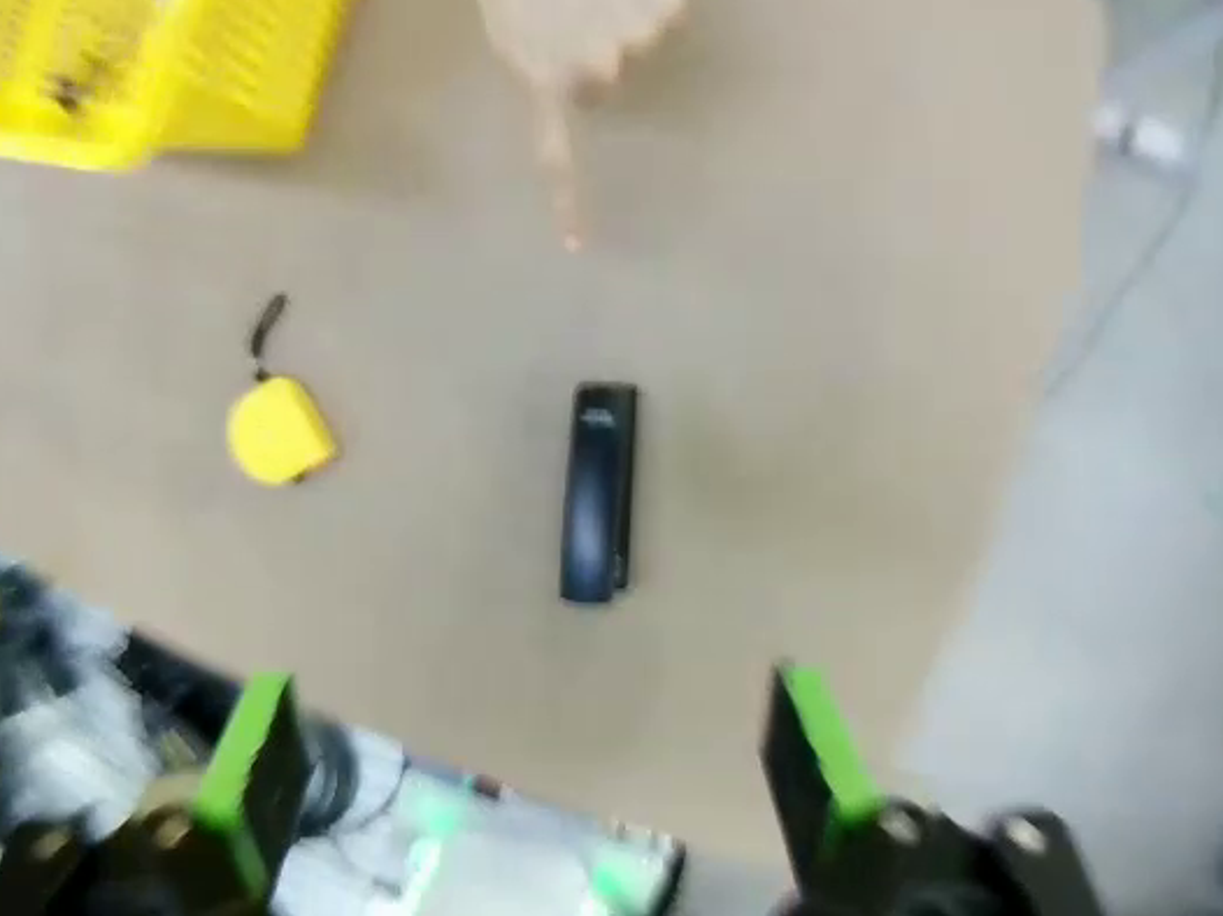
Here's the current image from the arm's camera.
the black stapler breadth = 3.4 cm
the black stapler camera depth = 42.7 cm
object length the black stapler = 11.5 cm
